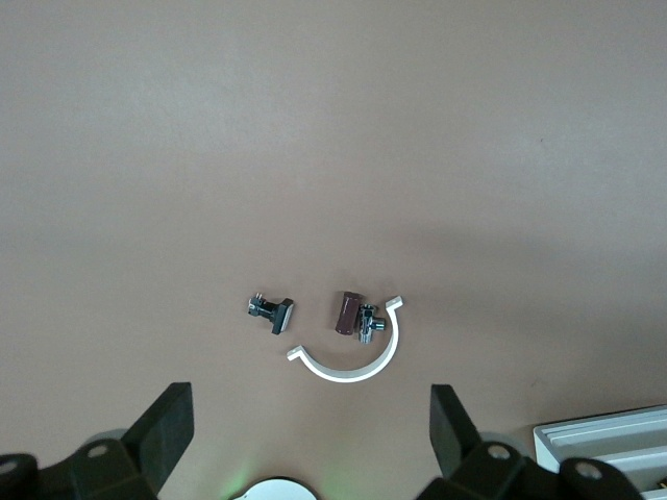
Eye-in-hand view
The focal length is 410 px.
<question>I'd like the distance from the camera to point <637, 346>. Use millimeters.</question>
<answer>643 millimeters</answer>
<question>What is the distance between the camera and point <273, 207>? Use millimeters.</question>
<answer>599 millimeters</answer>
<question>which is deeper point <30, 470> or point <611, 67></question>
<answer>Point <611, 67></answer>
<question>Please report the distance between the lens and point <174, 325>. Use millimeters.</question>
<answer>640 millimeters</answer>
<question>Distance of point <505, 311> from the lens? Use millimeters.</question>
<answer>631 millimeters</answer>
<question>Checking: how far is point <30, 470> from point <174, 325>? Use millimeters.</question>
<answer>569 millimeters</answer>
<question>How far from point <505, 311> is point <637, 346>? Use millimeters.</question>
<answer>226 millimeters</answer>
